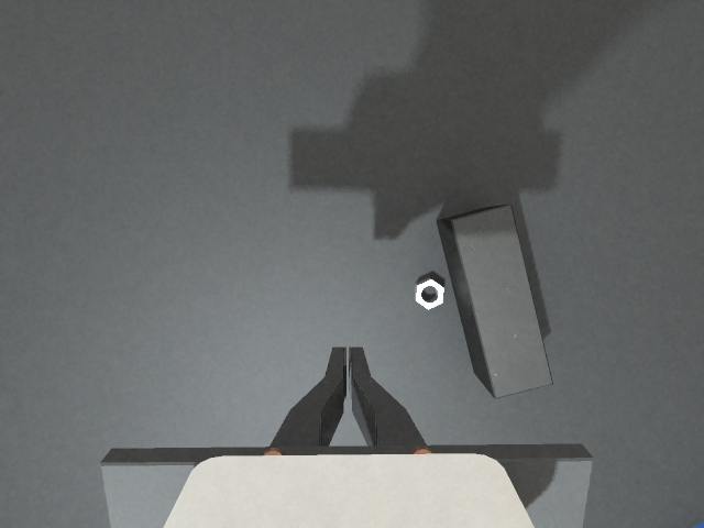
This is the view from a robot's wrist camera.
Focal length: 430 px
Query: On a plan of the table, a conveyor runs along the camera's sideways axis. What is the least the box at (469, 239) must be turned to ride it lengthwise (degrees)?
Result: 75
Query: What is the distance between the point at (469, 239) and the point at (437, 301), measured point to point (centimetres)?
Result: 5.2
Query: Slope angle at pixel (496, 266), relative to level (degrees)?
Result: 0
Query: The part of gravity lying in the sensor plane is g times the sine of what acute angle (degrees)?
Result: 5
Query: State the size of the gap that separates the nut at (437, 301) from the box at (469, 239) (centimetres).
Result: 0.6
